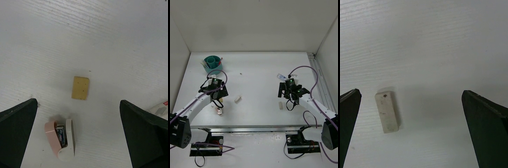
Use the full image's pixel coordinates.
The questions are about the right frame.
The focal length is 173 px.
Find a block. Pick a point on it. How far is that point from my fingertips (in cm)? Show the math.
Where the fingertips would meet: pixel (410, 93), depth: about 14.9 cm
Block: pixel (387, 112), depth: about 21.9 cm
Ahead = object depth - fingertip depth = 21.9 - 14.9 = 7.0 cm
Right of the fingertips: about -2.8 cm
Down from the fingertips: about 3.4 cm
Distance = sqrt(ahead^2 + right^2 + down^2) = sqrt(7.0^2 + (-2.8)^2 + 3.4^2) = 8.3 cm
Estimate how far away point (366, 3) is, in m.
0.21
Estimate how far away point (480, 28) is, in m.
0.21
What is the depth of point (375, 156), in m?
0.24
